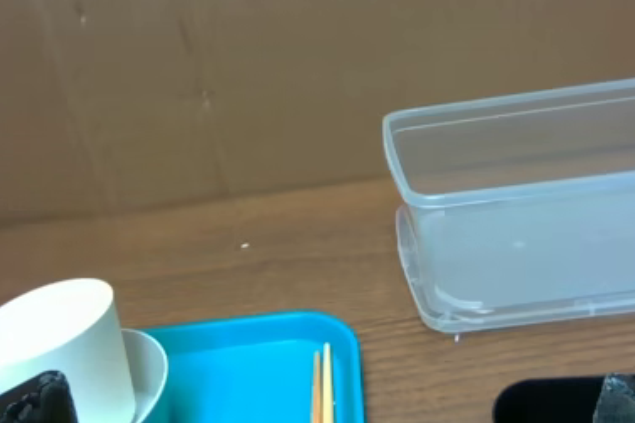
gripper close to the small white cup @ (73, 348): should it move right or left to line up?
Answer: Left.
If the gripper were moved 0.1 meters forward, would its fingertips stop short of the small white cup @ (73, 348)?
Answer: Yes.
